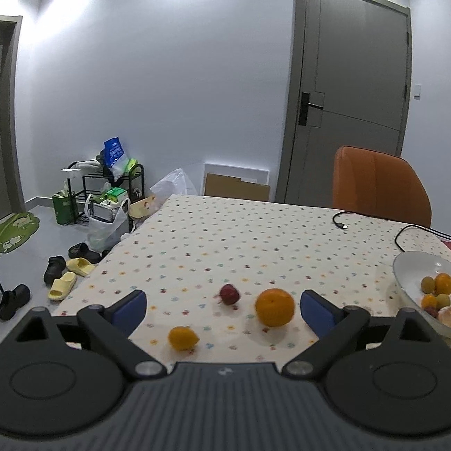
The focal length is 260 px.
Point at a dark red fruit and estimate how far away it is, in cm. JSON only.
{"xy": [229, 294], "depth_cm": 28.4}
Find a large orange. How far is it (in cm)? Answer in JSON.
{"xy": [275, 308], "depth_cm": 25.1}
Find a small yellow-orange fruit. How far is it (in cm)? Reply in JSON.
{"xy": [183, 337], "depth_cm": 22.2}
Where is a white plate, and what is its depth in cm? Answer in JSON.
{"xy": [408, 267], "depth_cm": 33.8}
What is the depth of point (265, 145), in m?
1.661
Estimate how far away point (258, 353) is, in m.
0.232
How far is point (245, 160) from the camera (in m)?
1.727
